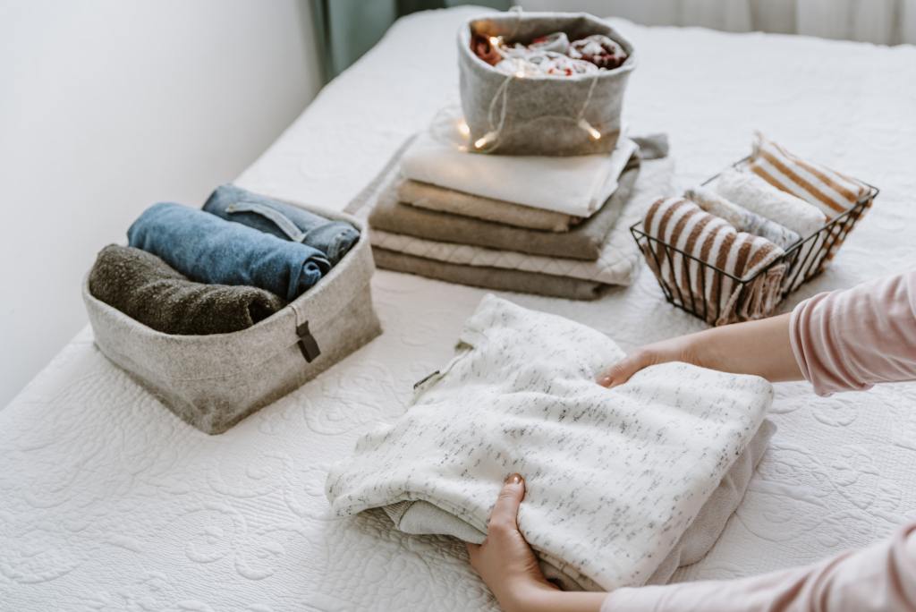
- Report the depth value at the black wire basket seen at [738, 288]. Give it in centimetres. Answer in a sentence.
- The estimated depth of the black wire basket seen at [738, 288] from the camera is 125.2 cm.
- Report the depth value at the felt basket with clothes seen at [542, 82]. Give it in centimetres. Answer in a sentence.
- The estimated depth of the felt basket with clothes seen at [542, 82] from the camera is 135.8 cm.
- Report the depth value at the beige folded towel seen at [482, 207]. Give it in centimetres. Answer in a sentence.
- The estimated depth of the beige folded towel seen at [482, 207] from the camera is 140.6 cm.
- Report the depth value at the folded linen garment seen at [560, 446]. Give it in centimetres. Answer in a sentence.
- The estimated depth of the folded linen garment seen at [560, 446] from the camera is 111.6 cm.
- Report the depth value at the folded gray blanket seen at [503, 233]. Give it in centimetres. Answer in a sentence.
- The estimated depth of the folded gray blanket seen at [503, 233] from the camera is 140.3 cm.
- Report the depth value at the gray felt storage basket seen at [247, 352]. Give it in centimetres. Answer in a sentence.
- The estimated depth of the gray felt storage basket seen at [247, 352] from the camera is 123.7 cm.
